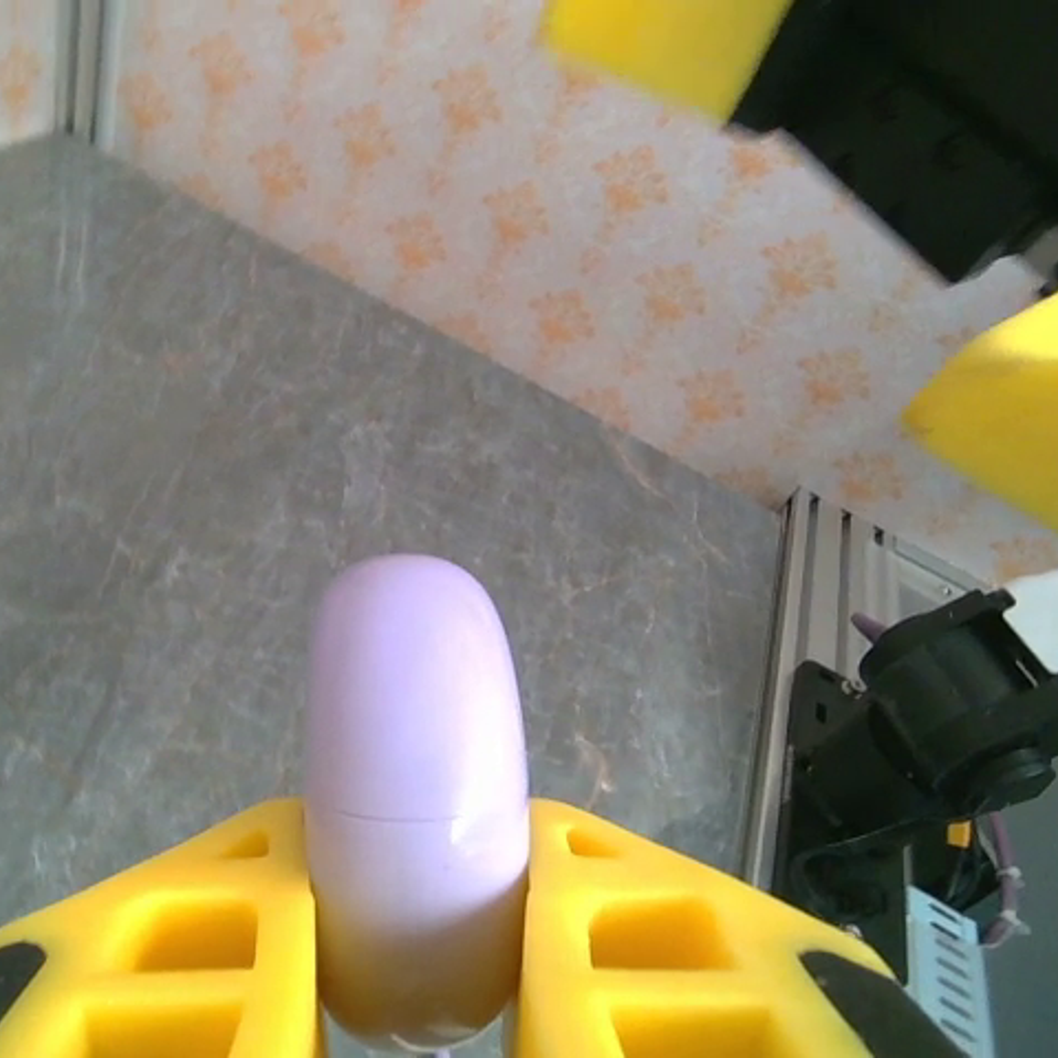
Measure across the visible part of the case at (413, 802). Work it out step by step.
Real span ≈ 1.9 cm
Edges: (305, 802), (530, 802)
Span in the image = 530 - 305 = 225 px
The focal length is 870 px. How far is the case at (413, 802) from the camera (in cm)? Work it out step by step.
Depth = focal length * real span / span in the image = 870 * 1.9 / 225 = 7.3 cm
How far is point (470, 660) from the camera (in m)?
0.077
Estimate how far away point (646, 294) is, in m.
0.695
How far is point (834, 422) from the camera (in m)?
0.691
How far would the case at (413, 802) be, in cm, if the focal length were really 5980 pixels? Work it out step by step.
Depth = focal length * real span / span in the image = 5980 * 1.9 / 225 = 50.5 cm
